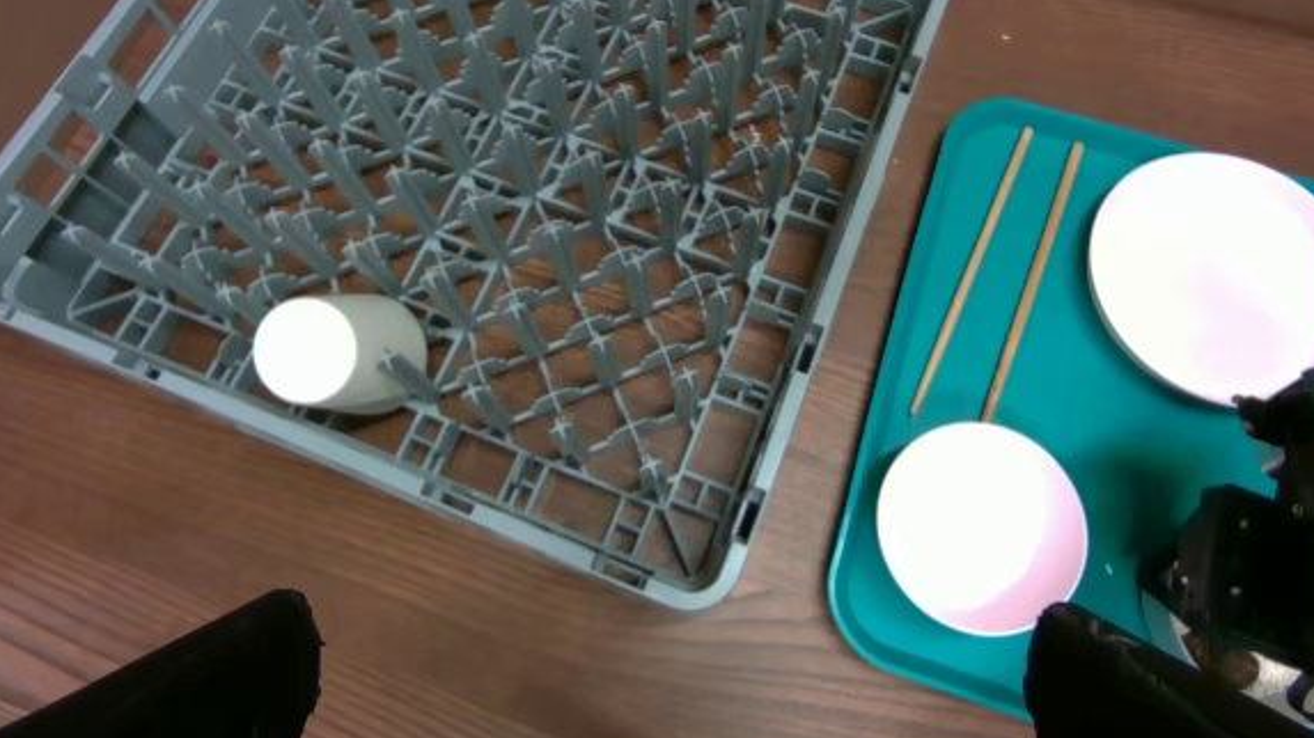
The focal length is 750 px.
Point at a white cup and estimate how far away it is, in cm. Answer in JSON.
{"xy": [324, 335], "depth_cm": 39.2}
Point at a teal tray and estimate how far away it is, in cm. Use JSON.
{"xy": [1145, 445], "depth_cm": 48.3}
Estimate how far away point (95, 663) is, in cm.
44.8
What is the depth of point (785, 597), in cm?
46.1
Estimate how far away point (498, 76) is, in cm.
52.8
